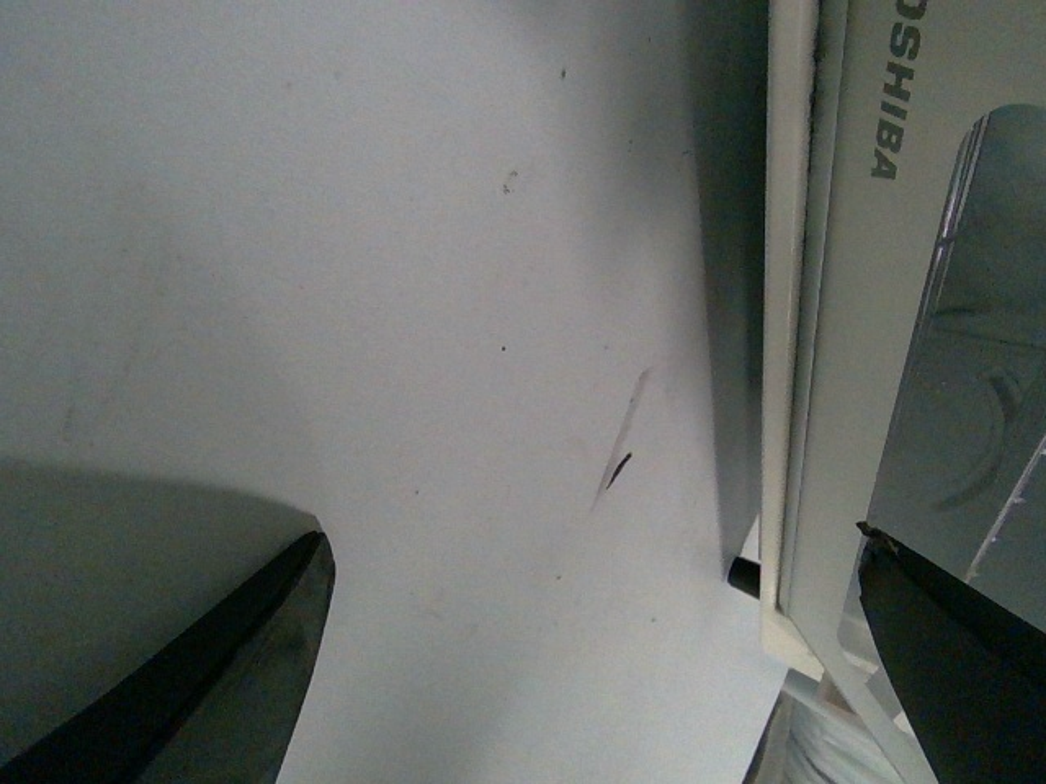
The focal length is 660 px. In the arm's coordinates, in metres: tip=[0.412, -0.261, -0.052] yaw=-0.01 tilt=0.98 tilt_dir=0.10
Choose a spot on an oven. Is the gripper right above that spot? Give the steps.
Oven: pixel (844, 327)
Where the gripper would land: (428, 477)
Offset right in the image ≈ 0.103 m
Offset up in the image ≈ 0.012 m
Image right, in the arm's axes = (cos(yaw), sin(yaw)) = (cos(-0.01), sin(-0.01)) = (1.000, -0.010)
Image up, in the arm's axes = (-sin(yaw), cos(yaw)) = (0.010, 1.000)
Move = offset right × image right + offset up × image up = 0.103 × (1.000, -0.010) + 0.012 × (0.010, 1.000) = (0.103, 0.011) m
Goal = tip + move = (0.412, -0.261) + (0.103, 0.011) = (0.515, -0.250) m
Length of the move = √(0.103² + 0.011²) = 0.104 m
Lined up (within 0.02 m)? 0.104 ≥ 0.02, so no
